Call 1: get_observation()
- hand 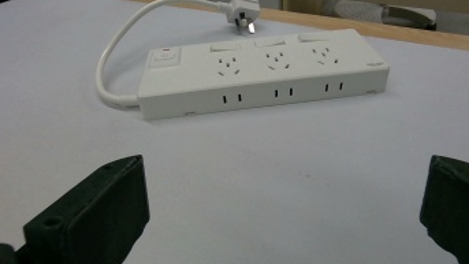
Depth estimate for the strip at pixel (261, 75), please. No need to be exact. About 10 inches.
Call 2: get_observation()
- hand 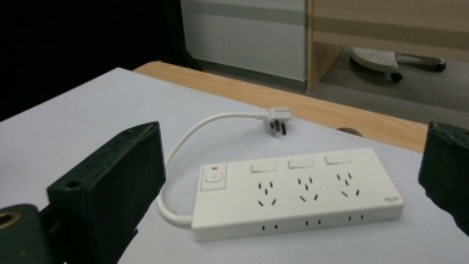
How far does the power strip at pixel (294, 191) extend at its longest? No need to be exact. My estimate is 8 inches.
